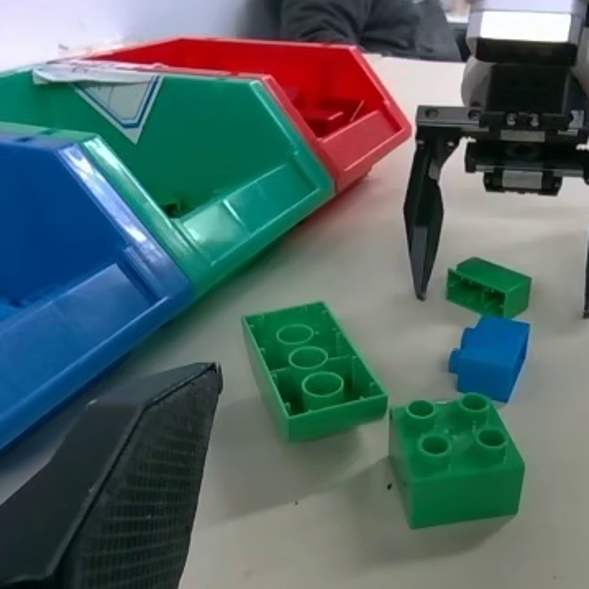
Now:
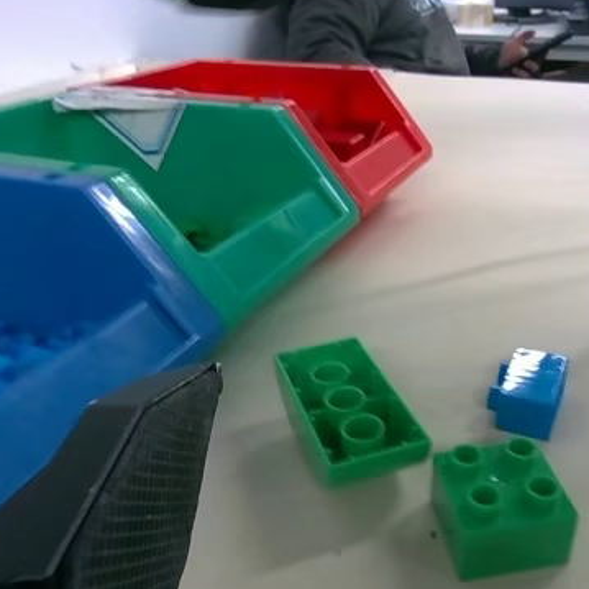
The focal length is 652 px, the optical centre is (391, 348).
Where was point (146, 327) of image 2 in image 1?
[114, 287]
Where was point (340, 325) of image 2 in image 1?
[308, 290]
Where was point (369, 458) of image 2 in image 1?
[326, 410]
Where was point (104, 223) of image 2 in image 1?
[74, 185]
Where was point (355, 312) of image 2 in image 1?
[323, 279]
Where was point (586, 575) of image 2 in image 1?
[533, 524]
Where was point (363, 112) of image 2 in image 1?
[343, 90]
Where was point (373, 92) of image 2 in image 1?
[353, 71]
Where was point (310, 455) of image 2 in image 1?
[273, 411]
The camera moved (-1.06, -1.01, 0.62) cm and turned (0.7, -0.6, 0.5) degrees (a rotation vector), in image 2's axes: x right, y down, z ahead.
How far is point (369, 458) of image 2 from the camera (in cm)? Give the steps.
Same point in image 1: (326, 410)
Lens distortion: small
Corrected for the turn = (326, 410) rotated by (-0.7, 0.6, -0.5) degrees = (333, 419)
Disparity in y = 419 - 458 = -39 px
Pixels from centre = 419 - 348 = 71 px
Depth = (focal length × move down - pixels from centre × move ahead) / disparity = (652 × (-1.01) - 71 × 0.62) / (-39) = (-658.52 - 44.02) / (-39) = -702.54 / (-39) = 18.0 cm
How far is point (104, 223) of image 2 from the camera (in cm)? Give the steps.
Same point in image 1: (74, 185)
Lens distortion: small
Corrected for the turn = (74, 185) rotated by (-0.7, 0.6, -0.5) degrees = (82, 197)
Disparity in y = 197 - 223 = -26 px
Pixels from centre = 197 - 348 = -151 px
Depth = (focal length × move down - pixels from centre × move ahead) / disparity = (652 × (-1.01) - (-151) × 0.62) / (-26) = (-658.52 - (-93.62)) / (-26) = -564.9 / (-26) = 21.7 cm
